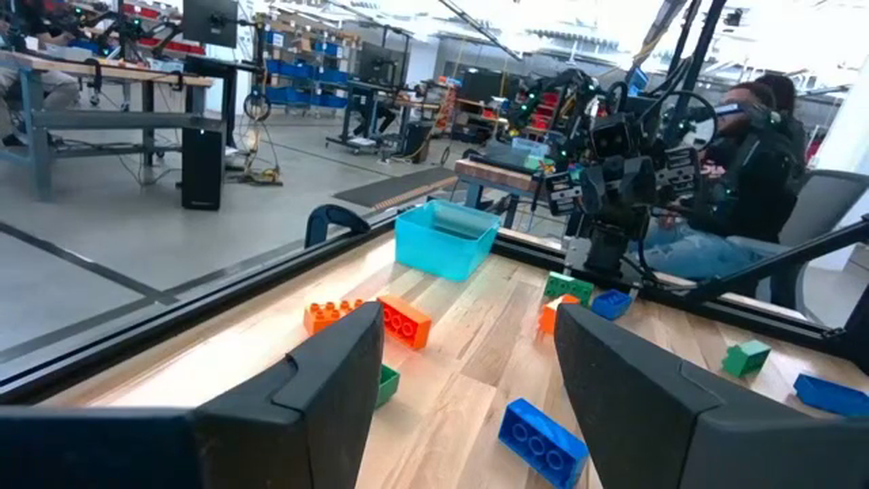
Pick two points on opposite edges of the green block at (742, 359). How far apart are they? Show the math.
Real size ≈ 6.4 cm
Endpoints: (723, 366), (771, 350)
Size in the image = √((771 - 723)² + (366 - 350)²) = 51 px
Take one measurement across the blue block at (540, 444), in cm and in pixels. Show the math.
Real size ≈ 3.7 cm
Endpoints: (527, 462), (557, 425)
Size in the image = √((557 - 527)² + (462 - 425)²) = 48 px
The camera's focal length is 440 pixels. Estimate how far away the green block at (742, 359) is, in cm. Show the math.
Distance = focal length · real size / size in the image = 440 · 6.4 / 51 = 55.2 cm
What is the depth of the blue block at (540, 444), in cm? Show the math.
Distance = focal length · real size / size in the image = 440 · 3.7 / 48 = 33.9 cm
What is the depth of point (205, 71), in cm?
362.7
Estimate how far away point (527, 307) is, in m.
0.593
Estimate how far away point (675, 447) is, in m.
0.064
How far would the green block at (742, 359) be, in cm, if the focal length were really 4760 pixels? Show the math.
Distance = focal length · real size / size in the image = 4760 · 6.4 / 51 = 597.3 cm
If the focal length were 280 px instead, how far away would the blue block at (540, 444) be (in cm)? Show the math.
Distance = focal length · real size / size in the image = 280 · 3.7 / 48 = 21.6 cm
